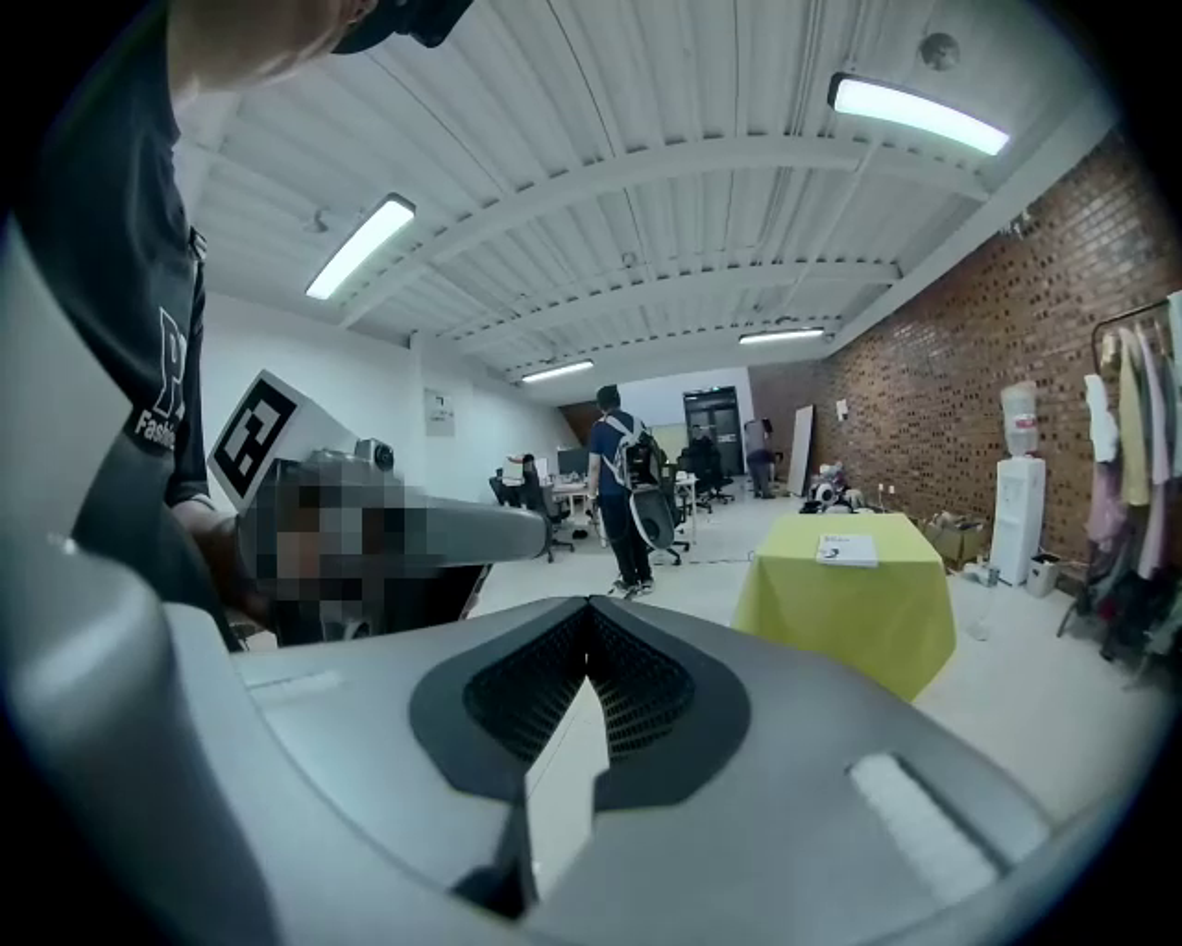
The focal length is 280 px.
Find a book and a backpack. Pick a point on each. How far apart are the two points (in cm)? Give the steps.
Book: at (839, 549), depth ≈ 69.9 cm
Backpack: at (638, 451), depth ≈ 199.9 cm
Gap across the image ≈ 57.9 cm
Depth gap = 199.9 − 69.9 = 130.0 cm
Total distance = √(gap across the image² + depth gap²) = √(57.9² + 130.0²) = 142.3 cm
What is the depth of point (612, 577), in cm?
252.9
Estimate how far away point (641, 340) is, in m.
4.227
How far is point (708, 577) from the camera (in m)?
2.247
